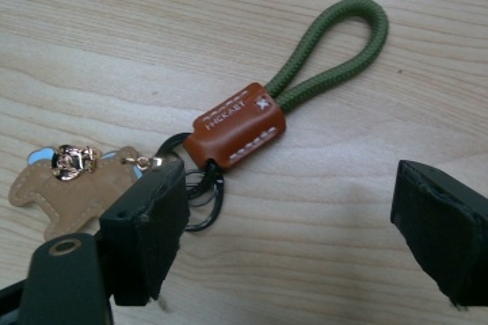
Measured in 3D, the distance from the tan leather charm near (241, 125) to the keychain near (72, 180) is 0.074 meters.
